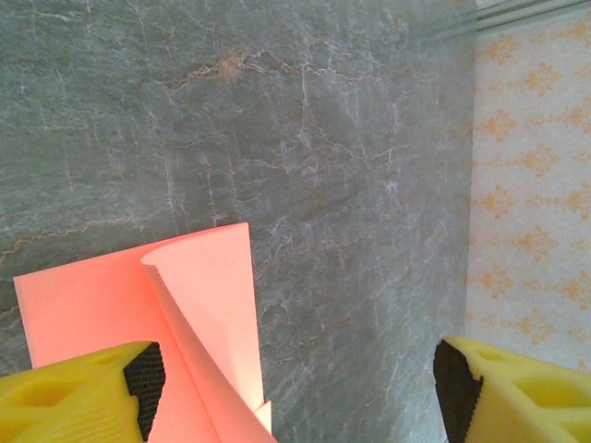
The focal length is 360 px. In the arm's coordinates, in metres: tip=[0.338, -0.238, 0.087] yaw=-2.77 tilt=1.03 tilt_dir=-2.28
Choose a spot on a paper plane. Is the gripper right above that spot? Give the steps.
Paper plane: at (120, 305)
Spot straight below the gripper: (138, 314)
Gap right in the image ≈ -0.007 m
Gap up in the image ≈ 0.005 m
Image right, in the arm's axes = (cos(yaw), sin(yaw)) = (cos(-2.77), sin(-2.77)) = (-0.932, -0.363)
Image up, in the arm's axes = (-sin(yaw), cos(yaw)) = (0.363, -0.932)
Move = gap right · image right + gap up · image up = -0.007 · (-0.932, -0.363) + 0.005 · (0.363, -0.932) = (0.008, -0.002) m
Goal = tip + move = (0.338, -0.238) + (0.008, -0.002) = (0.346, -0.240) m
Length of the move = √(0.008² + (-0.002)²) = 0.008 m
Lined up (within 0.02 m)? 0.008 < 0.02, so yes
